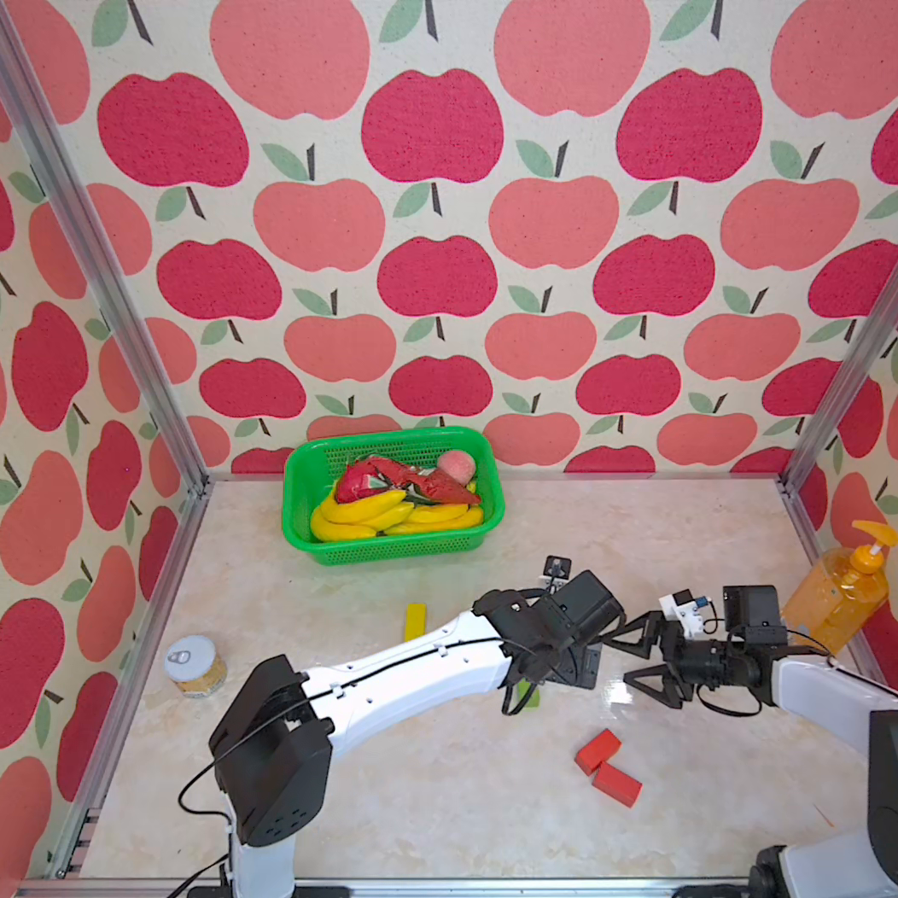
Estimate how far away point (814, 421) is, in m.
1.157
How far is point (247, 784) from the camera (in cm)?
47.9
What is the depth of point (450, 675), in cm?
53.0
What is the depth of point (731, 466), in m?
1.262
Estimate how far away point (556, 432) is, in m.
1.196
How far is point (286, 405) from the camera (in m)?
1.146
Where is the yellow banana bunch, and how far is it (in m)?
(374, 516), 1.064 m
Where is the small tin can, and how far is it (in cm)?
(193, 662), 91.8 cm
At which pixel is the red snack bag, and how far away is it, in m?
(377, 476), 1.100 m
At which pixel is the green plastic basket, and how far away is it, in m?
(315, 462), 1.153 m
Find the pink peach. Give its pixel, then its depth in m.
(460, 463), 1.156 m
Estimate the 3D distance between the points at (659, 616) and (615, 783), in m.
0.236
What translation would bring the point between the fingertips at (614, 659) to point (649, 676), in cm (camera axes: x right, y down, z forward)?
5.4, 2.7, 1.3
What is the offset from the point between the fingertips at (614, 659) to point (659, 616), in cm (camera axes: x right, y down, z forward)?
4.3, -6.9, -6.6
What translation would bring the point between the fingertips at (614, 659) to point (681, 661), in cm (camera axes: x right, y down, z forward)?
6.8, -1.3, -8.0
